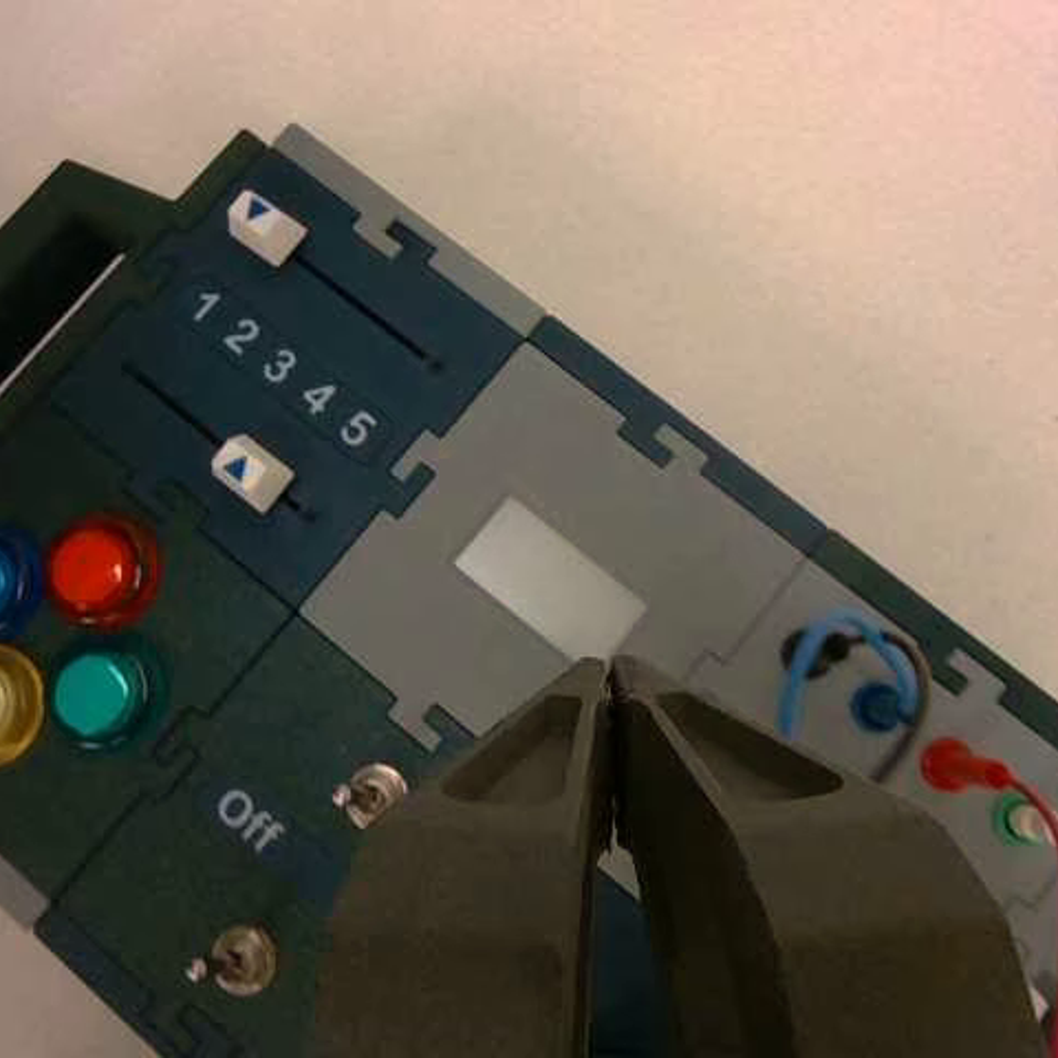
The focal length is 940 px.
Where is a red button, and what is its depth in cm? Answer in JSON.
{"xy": [104, 556], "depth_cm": 25.1}
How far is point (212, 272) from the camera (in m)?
0.27
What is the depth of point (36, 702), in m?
0.25
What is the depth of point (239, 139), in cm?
27.9
